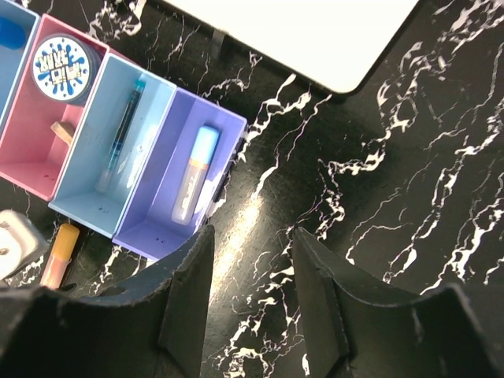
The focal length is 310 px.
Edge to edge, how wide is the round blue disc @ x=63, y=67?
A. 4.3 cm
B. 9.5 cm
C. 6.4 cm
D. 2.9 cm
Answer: C
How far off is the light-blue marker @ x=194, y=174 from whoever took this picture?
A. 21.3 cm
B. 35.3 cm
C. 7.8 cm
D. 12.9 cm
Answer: B
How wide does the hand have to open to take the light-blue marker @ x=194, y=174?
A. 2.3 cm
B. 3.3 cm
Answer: A
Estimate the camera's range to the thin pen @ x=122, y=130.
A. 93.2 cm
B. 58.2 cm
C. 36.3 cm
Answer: C
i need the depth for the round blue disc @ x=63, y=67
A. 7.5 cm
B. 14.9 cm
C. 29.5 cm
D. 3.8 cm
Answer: C
